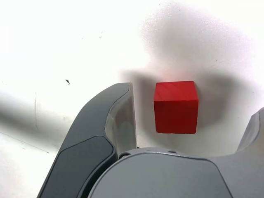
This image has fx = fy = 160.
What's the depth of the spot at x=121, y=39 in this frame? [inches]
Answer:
The depth is 6 inches.
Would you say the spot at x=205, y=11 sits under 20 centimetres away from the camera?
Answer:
Yes.
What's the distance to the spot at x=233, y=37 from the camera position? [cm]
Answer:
Estimated at 14 centimetres.
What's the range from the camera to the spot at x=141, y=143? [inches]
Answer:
I'd estimate 9 inches.
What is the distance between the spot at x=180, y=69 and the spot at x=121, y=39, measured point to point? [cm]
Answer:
My estimate is 7 centimetres.
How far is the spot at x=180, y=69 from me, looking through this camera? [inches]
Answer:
Depth: 7 inches.
